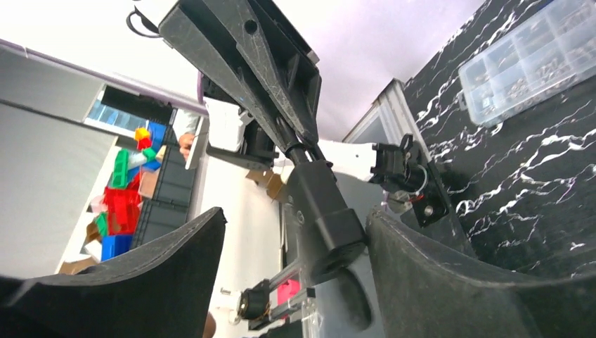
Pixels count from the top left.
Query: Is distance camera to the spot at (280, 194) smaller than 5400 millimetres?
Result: Yes.
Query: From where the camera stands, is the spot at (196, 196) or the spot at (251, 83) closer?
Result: The spot at (251, 83).
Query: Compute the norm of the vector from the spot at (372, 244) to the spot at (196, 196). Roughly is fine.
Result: 2634 millimetres.
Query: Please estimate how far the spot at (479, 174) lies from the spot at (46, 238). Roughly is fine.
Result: 2643 millimetres.
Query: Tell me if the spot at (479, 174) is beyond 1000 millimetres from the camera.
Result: No.
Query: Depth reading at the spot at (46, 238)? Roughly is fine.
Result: 2103 millimetres.
